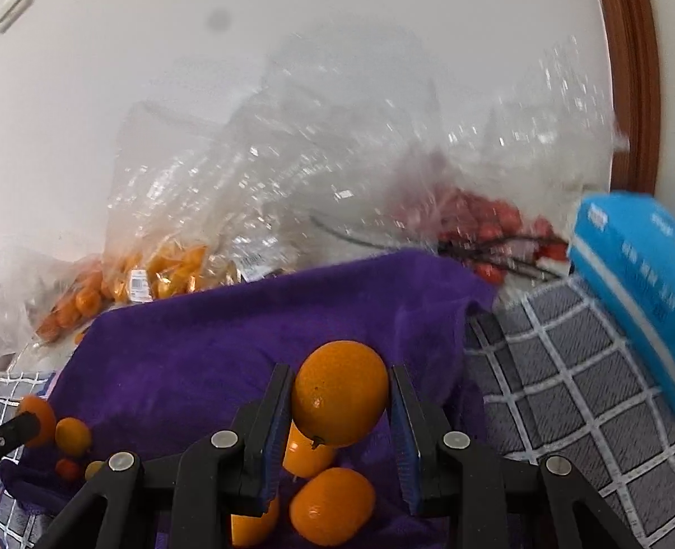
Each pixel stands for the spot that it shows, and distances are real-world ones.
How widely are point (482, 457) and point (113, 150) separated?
0.482 meters

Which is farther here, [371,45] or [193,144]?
[193,144]

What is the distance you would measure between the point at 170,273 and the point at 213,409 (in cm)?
17.3

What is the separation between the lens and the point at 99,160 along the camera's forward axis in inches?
14.33

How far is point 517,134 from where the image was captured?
0.926 feet

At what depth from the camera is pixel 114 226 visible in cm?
34.6

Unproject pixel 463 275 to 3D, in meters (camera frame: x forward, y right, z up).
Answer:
(0.220, 0.084, 0.000)

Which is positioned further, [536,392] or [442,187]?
[442,187]

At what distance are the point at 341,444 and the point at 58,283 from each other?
1.395 ft

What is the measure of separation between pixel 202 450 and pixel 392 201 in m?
0.218

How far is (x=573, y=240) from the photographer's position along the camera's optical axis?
0.211 metres

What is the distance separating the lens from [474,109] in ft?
1.092

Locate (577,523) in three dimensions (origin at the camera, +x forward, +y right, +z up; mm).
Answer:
(45, 51, -52)

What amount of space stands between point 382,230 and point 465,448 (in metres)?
0.218

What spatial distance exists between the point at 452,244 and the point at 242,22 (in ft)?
1.033

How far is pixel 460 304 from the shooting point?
16.4 centimetres

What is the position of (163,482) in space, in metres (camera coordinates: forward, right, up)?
(0.061, -0.040, -0.047)

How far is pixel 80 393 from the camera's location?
9.28 inches

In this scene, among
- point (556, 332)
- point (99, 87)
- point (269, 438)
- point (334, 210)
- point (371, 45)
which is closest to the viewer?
point (269, 438)

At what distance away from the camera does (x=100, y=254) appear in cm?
43.0

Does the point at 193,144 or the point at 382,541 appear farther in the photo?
the point at 193,144

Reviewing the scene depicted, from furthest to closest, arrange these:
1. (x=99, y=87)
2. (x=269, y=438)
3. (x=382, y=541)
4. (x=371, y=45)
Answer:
1. (x=99, y=87)
2. (x=371, y=45)
3. (x=382, y=541)
4. (x=269, y=438)

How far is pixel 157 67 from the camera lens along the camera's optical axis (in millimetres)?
308
